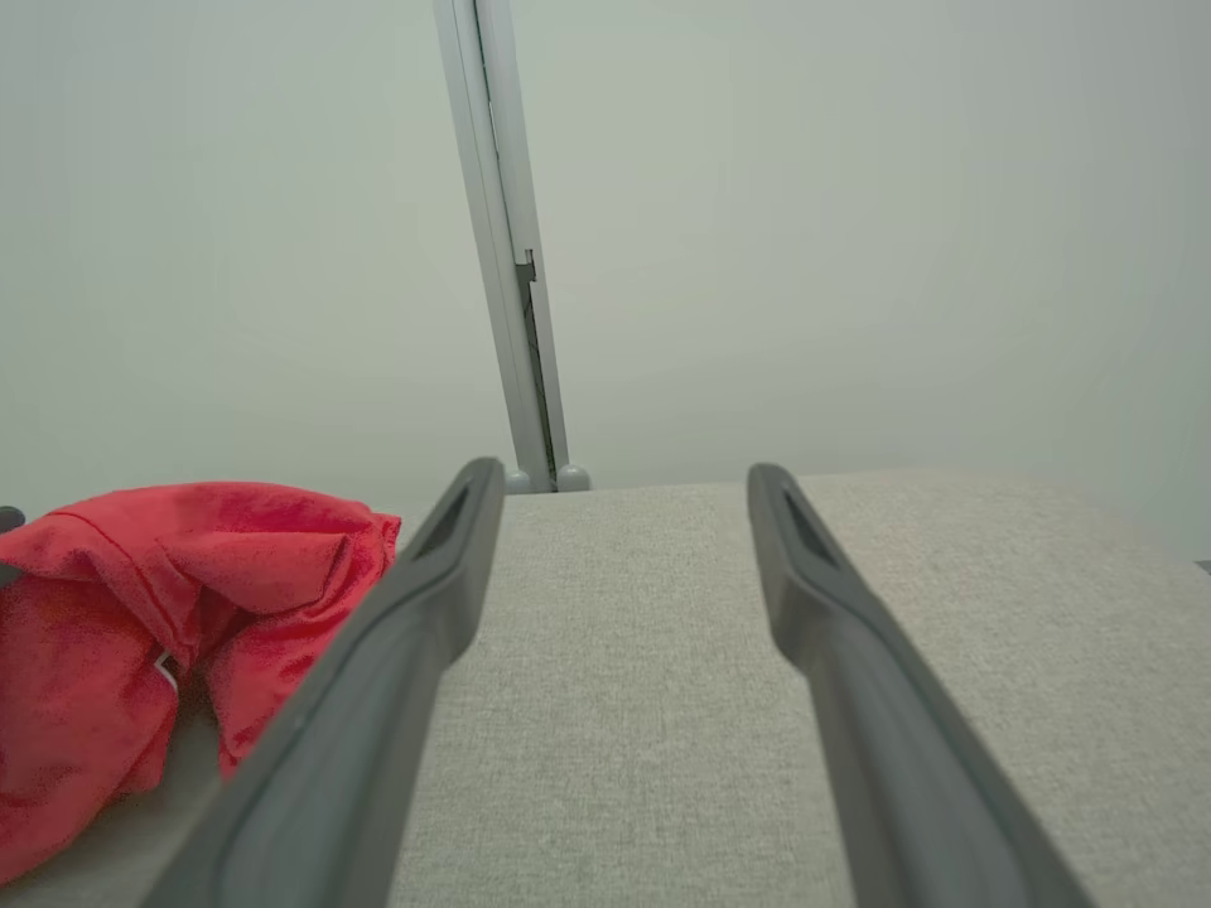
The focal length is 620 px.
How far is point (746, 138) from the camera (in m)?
0.592
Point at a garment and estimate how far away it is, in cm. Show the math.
Position in the image: (241, 550)
Opposite edges: (39, 520), (162, 769)
Size in the image = √((162 - 39)² + (769 - 520)²) = 278 px
Real size ≈ 10.6 cm
Depth = focal length × real size / size in the image = 620 × 10.6 / 278 = 23.6 cm
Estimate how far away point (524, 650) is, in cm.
29.4
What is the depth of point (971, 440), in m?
0.720
